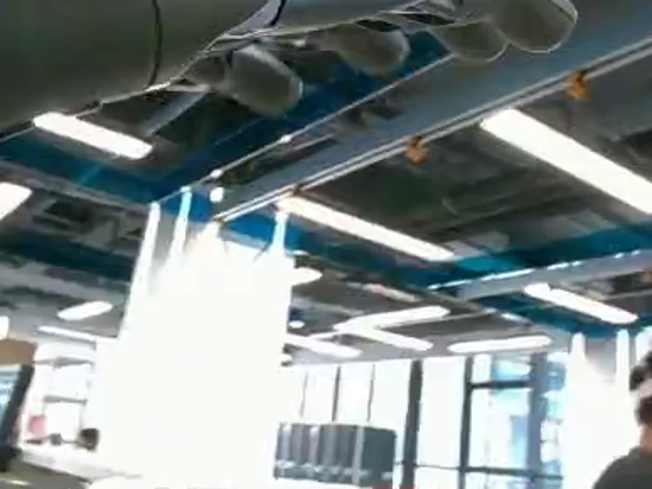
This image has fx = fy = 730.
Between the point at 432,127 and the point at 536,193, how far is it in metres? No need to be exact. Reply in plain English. A string stretched from the point at 536,193 to the point at 432,127 would measure 1.3 m.
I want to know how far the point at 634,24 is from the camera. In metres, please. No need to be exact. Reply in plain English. The camera sees the point at 634,24 at a depth of 2.7 m.
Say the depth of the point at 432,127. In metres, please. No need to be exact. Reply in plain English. The point at 432,127 lies at roughly 3.4 m from the camera.
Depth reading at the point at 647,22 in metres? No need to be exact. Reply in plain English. By my estimate, the point at 647,22 is 2.6 m from the camera.
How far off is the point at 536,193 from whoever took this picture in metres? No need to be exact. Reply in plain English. The camera is separated from the point at 536,193 by 4.5 m.
